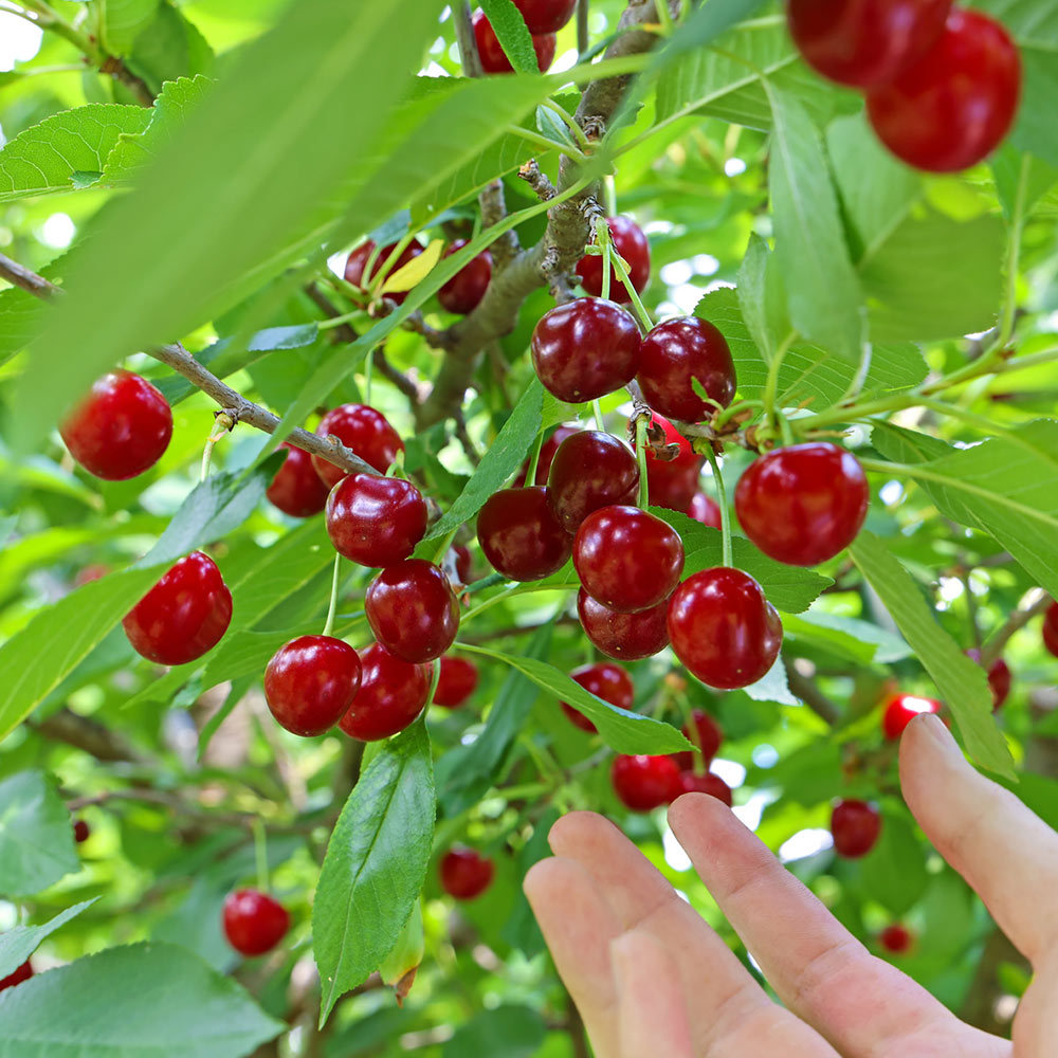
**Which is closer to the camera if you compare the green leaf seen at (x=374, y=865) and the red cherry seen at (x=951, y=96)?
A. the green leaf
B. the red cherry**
B

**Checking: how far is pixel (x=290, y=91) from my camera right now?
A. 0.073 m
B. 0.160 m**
B

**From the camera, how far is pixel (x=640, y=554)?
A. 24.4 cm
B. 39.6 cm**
A

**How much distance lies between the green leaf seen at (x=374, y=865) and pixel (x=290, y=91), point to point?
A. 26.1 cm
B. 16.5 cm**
B

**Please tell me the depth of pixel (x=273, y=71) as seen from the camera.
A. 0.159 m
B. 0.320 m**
A

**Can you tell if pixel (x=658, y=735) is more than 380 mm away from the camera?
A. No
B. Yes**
A

